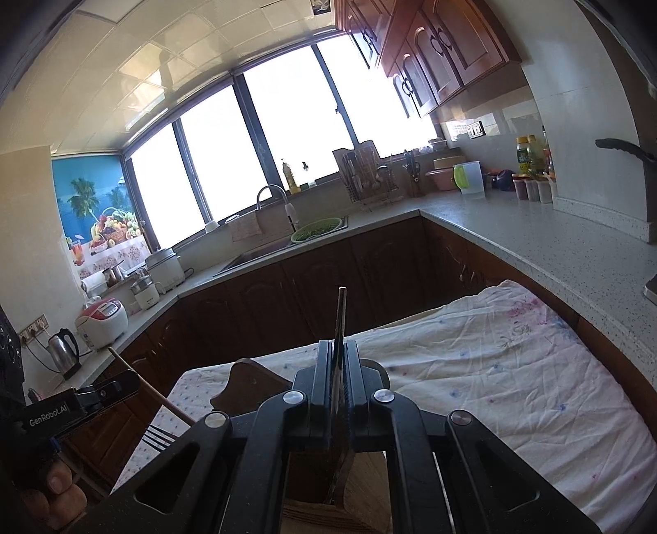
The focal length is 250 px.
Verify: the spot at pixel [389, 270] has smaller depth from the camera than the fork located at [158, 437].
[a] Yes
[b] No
[b]
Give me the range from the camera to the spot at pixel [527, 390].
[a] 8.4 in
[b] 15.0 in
[a]
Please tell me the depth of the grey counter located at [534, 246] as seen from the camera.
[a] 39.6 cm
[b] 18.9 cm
[a]
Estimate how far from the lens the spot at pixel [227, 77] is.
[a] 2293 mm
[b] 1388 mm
[b]
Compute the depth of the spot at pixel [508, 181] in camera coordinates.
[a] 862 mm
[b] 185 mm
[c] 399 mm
[a]
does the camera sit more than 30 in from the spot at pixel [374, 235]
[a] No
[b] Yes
[b]
